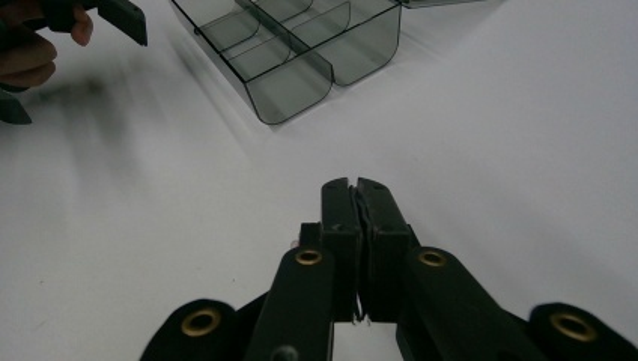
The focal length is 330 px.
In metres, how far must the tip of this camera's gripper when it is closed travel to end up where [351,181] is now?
0.09

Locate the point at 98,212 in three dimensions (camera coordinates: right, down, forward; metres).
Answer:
(-0.147, 0.022, 0.217)

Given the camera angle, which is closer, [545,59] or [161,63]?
[545,59]

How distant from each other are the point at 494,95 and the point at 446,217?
101mm

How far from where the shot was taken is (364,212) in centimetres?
8.6

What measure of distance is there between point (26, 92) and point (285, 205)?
0.31 meters

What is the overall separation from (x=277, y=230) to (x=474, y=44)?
20.7 cm

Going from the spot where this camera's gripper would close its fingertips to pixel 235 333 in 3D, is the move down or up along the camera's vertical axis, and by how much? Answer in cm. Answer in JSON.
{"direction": "down", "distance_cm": 2.0}

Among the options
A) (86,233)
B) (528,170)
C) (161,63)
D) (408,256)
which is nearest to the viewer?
(408,256)

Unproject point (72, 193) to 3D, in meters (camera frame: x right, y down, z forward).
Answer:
(-0.175, 0.009, 0.232)

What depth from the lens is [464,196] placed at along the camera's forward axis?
0.18m

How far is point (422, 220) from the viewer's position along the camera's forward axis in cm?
17.5

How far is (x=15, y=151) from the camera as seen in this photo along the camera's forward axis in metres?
0.27

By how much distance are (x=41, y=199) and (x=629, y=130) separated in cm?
38.2

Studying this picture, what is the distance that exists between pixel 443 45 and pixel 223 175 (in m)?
0.20

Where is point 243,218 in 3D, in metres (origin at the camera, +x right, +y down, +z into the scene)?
(-0.045, 0.023, 0.195)

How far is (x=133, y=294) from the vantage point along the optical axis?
0.587 ft

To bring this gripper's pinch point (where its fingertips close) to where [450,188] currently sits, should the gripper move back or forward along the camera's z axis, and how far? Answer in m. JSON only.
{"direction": "forward", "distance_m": 0.071}

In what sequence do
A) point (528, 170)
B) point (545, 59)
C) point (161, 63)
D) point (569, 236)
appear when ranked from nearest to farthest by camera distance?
point (569, 236) < point (528, 170) < point (545, 59) < point (161, 63)

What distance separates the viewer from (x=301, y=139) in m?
0.22

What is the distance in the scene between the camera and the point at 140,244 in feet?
0.65

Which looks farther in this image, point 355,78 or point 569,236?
point 355,78

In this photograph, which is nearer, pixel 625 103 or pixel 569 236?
pixel 569 236

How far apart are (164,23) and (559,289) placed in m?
0.41

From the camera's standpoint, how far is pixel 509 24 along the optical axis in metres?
0.26

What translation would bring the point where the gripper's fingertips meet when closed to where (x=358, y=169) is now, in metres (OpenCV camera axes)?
(0.016, -0.013, 0.089)

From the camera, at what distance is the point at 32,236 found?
0.705 feet
